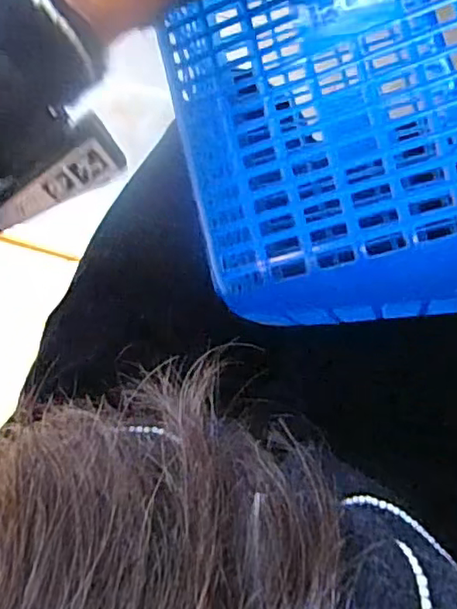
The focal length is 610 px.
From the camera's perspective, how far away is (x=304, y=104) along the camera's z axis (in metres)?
0.274

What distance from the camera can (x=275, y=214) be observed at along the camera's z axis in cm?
27.9

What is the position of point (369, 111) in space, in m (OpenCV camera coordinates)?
(0.060, -0.084, 0.264)

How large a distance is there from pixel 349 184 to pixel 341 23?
0.242 ft

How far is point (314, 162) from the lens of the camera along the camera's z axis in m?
0.273

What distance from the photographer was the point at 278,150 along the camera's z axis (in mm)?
278

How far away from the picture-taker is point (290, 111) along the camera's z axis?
276 mm

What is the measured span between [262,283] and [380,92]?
0.097 meters

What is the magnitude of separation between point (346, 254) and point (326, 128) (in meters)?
0.057

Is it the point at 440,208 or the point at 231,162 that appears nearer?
the point at 440,208

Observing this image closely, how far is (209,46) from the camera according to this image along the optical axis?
11.39 inches

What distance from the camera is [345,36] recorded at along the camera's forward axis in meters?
0.270

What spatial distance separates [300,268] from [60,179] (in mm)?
116

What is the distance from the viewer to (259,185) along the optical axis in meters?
0.282

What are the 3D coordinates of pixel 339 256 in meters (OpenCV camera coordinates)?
(0.048, -0.022, 0.270)

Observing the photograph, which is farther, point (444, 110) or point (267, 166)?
point (267, 166)

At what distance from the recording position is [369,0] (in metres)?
0.267

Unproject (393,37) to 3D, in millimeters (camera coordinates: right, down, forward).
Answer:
(71, -116, 263)

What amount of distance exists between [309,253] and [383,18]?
106 mm
